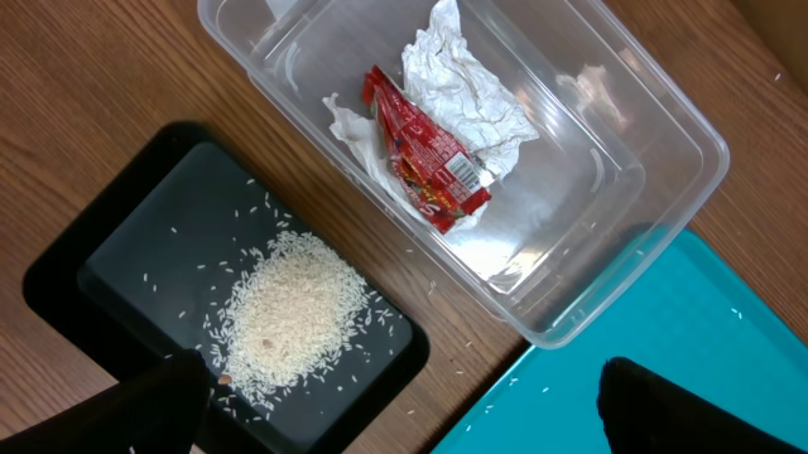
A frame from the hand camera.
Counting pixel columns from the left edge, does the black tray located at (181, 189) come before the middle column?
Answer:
Yes
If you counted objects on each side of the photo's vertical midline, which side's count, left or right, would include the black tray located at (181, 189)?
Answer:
Left
